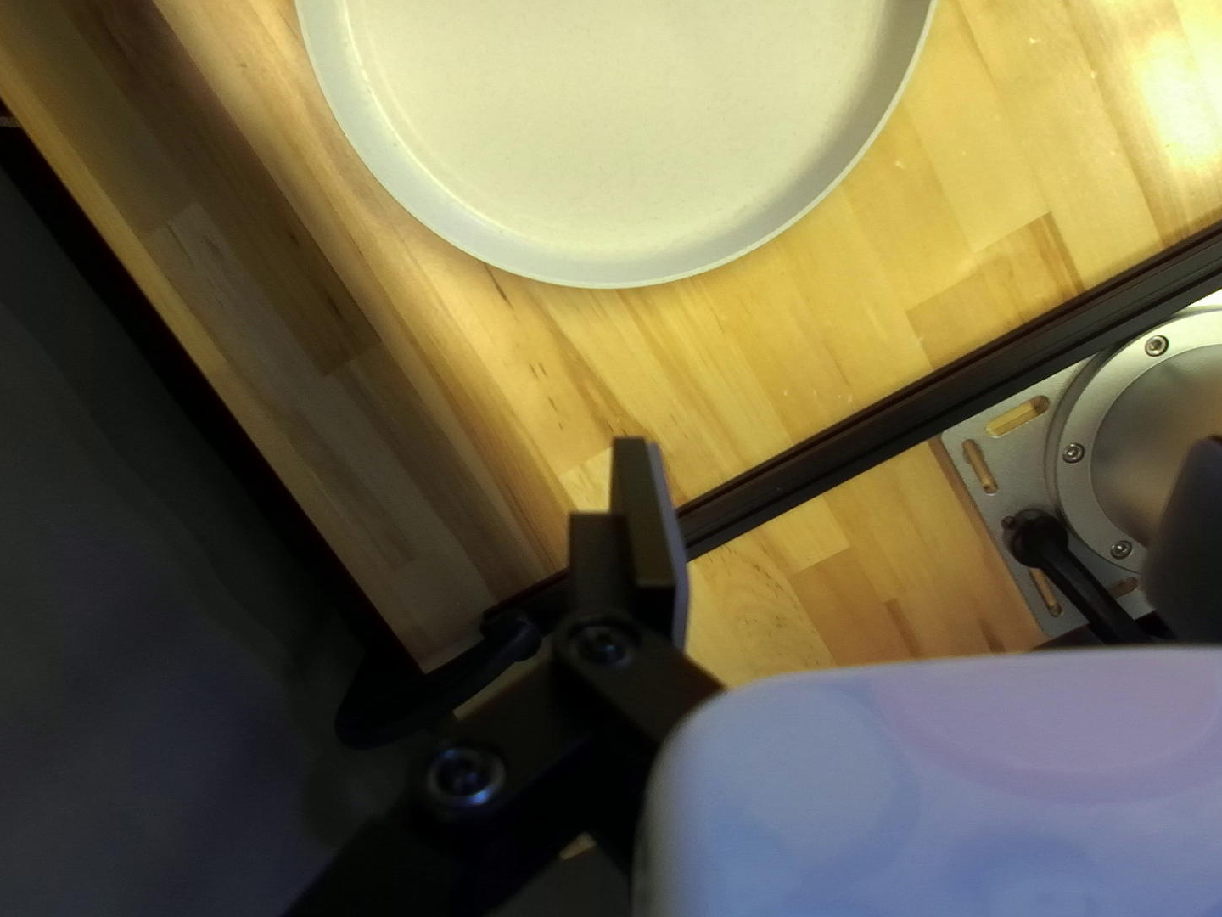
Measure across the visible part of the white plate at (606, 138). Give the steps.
Real size: about 21.2 cm
Opposite edges: (352, 143), (868, 143)
Size in pixels = 868 - 352 = 516 px
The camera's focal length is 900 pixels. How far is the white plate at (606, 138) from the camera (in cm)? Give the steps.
Distance from the camera = focal length * real size / size in pixels = 900 * 21.2 / 516 = 37.0 cm
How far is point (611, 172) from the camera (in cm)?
38.7
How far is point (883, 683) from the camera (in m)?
0.08
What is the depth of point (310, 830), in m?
0.45
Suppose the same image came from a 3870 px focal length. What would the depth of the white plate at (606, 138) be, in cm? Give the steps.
Distance from the camera = focal length * real size / size in pixels = 3870 * 21.2 / 516 = 159.0 cm
